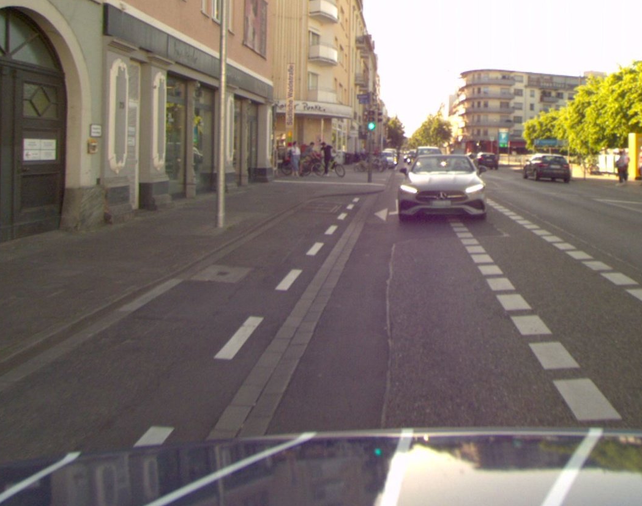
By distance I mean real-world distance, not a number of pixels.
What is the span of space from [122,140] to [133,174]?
4.39 feet

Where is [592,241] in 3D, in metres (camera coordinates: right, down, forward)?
(4.75, -0.16, 9.21)

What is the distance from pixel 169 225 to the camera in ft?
36.2

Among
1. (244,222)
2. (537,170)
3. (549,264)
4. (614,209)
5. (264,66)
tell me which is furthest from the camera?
(537,170)

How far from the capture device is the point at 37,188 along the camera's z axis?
926cm

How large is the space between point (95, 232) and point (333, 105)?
28386 mm

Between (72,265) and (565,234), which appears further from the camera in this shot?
(565,234)

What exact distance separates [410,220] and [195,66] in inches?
258

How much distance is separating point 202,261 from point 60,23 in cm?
434

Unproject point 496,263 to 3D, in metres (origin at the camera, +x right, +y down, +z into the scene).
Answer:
(2.56, 0.16, 7.89)

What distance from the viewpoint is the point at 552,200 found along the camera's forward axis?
16769 millimetres

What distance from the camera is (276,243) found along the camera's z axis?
31.8 feet

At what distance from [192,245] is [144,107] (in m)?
4.01

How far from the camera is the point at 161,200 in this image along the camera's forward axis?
12.5 meters

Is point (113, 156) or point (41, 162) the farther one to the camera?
point (113, 156)

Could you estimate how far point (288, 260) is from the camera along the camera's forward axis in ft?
27.9

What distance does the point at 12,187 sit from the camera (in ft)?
28.3

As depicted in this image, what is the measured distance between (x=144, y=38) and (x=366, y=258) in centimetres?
637

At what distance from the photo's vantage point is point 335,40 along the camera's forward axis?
38976 millimetres

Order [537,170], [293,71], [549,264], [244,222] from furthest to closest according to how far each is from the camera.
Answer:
[293,71] → [537,170] → [244,222] → [549,264]

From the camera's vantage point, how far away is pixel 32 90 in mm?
8737

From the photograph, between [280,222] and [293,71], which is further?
[293,71]

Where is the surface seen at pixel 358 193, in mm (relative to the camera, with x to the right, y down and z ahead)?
(1375, -1991, 18657)
